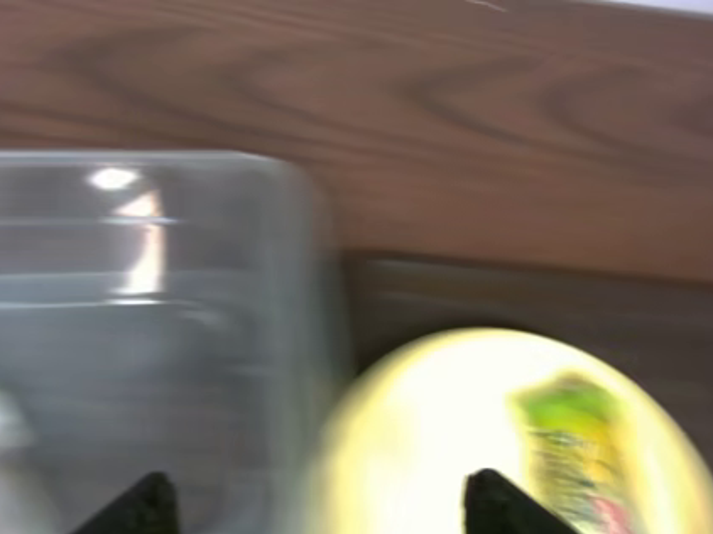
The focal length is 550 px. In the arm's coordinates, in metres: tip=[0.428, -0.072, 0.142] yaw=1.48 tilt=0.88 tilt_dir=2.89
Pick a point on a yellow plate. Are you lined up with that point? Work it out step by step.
Yellow plate: at (423, 430)
Where the gripper would land if lowered straight down: (245, 523)
Gap right in the image ~ 0.080 m
Gap up in the image ~ 0.040 m
Image right, in the arm's axes = (cos(yaw), sin(yaw)) = (cos(1.48), sin(1.48)) = (0.091, 0.996)
Image up, in the arm's axes = (-sin(yaw), cos(yaw)) = (-0.996, 0.091)
Move = gap right * image right + gap up * image up = 0.080 * (0.091, 0.996) + 0.040 * (-0.996, 0.091) = (-0.033, 0.083) m
Goal = tip + move = (0.428, -0.072) + (-0.033, 0.083) = (0.395, 0.011) m
Distance to move = sqrt((-0.033)**2 + 0.083**2) = 0.089 m
Lined up (within 0.02 m)? 0.089 >= 0.02, so no
